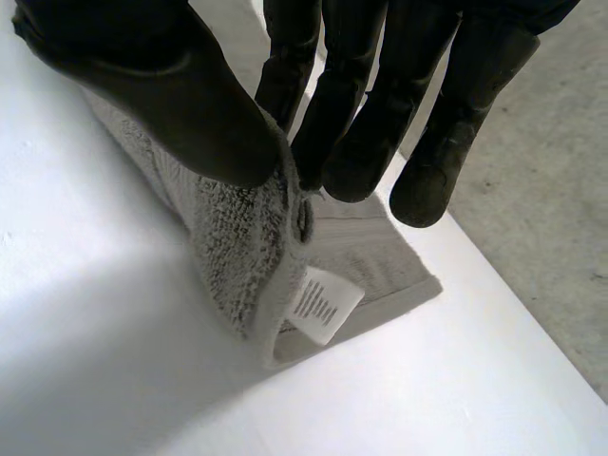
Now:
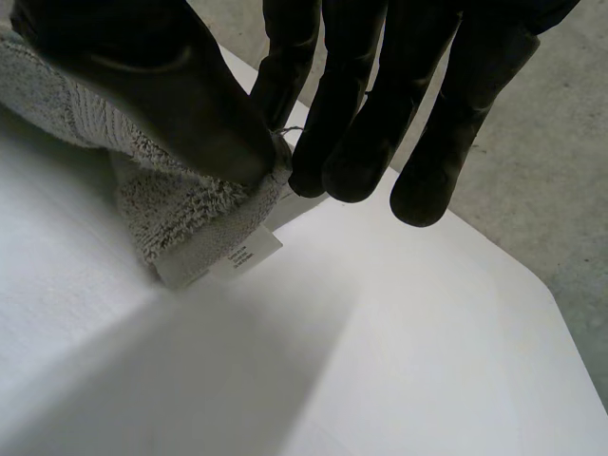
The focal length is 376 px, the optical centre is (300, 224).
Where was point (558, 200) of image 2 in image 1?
out of view
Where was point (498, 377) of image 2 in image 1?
out of view
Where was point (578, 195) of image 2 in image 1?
out of view
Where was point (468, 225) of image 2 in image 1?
[565, 358]
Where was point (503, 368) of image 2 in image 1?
out of view
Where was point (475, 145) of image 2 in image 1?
[600, 276]
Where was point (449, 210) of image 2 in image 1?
[547, 333]
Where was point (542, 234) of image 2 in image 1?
out of view
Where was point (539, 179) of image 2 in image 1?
out of view
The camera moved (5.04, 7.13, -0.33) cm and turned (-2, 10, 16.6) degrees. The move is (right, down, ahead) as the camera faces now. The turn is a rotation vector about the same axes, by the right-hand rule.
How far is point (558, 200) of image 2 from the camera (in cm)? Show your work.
Match in image 1: out of view, so can't triangulate
Estimated depth ≈ 59.2 cm
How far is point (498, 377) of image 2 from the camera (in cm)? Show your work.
Match in image 1: out of view, so can't triangulate
Estimated depth ≈ 30.4 cm
